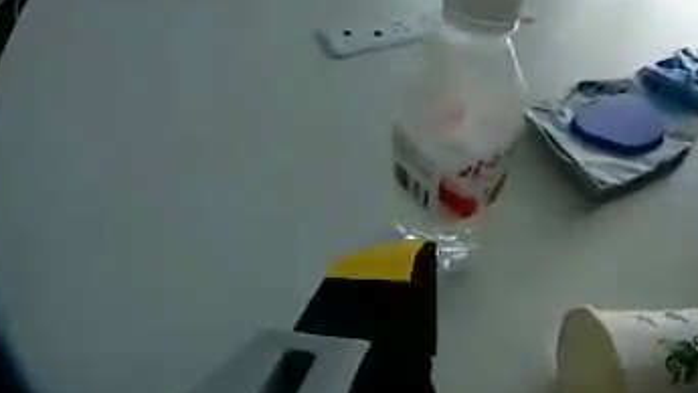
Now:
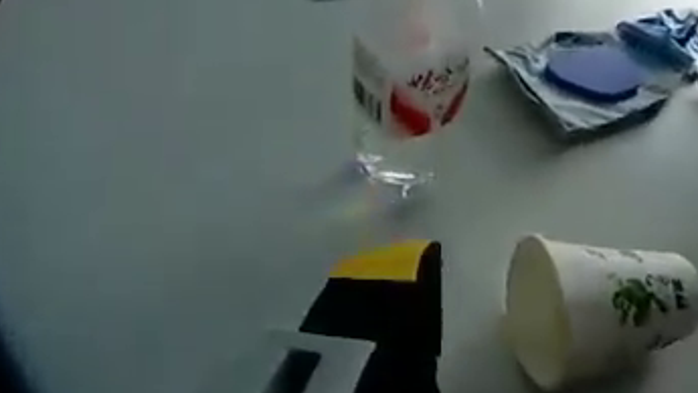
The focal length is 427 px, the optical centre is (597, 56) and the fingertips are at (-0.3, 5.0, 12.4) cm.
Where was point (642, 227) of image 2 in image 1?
[676, 280]
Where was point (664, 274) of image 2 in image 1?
out of view
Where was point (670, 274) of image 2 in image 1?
out of view
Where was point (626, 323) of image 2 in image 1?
[677, 382]
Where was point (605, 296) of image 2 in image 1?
[659, 361]
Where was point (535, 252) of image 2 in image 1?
[587, 323]
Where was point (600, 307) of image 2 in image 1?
[654, 371]
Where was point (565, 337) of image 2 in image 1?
out of view
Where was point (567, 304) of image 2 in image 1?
[624, 371]
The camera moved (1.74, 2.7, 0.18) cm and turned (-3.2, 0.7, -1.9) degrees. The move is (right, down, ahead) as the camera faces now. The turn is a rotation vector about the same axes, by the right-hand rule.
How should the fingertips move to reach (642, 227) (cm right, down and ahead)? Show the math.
Match in image 1: (676, 280)
Lens distortion: too large to triangulate
Depth by eye ~ 27.7 cm
Right of the camera ~ 3.1 cm
Down from the camera ~ 11.9 cm
Offset = (right, down, depth) - fingertips = (3.1, 11.9, 27.7) - (-0.3, 5.0, 12.4) = (3.4, 6.9, 15.3) cm
Between the fingers? no
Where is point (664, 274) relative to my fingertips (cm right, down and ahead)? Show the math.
Match in image 1: out of view, so can't triangulate
Depth by eye ~ 18.4 cm
Right of the camera ~ 3.2 cm
Down from the camera ~ 10.5 cm
Offset = (right, down, depth) - fingertips = (3.2, 10.5, 18.4) - (-0.3, 5.0, 12.4) = (3.5, 5.5, 6.0) cm
Between the fingers? no
